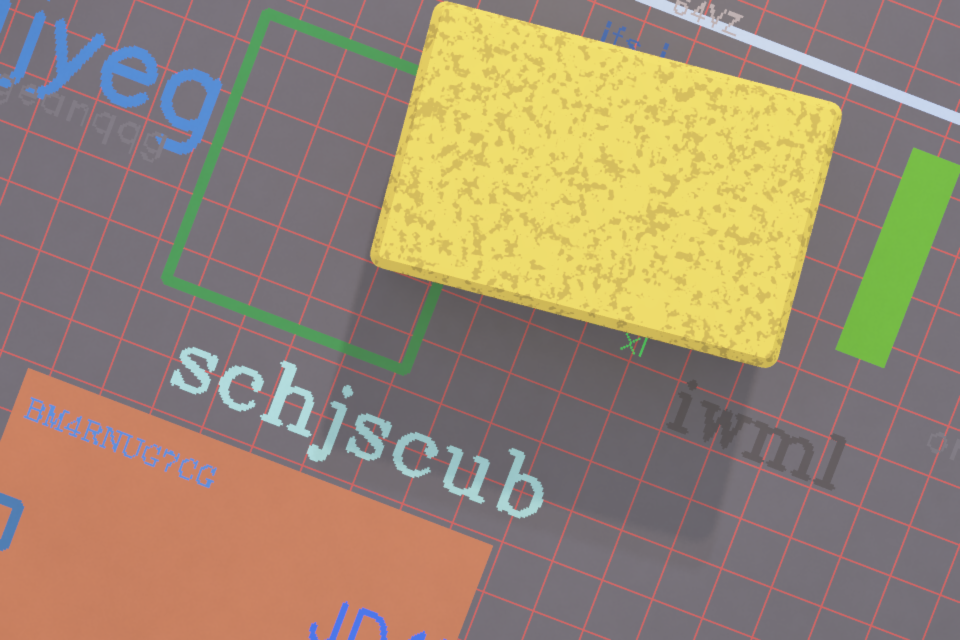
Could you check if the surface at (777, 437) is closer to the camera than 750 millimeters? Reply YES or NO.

YES

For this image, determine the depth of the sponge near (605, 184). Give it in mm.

307 millimeters

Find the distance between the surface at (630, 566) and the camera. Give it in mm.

341 millimeters

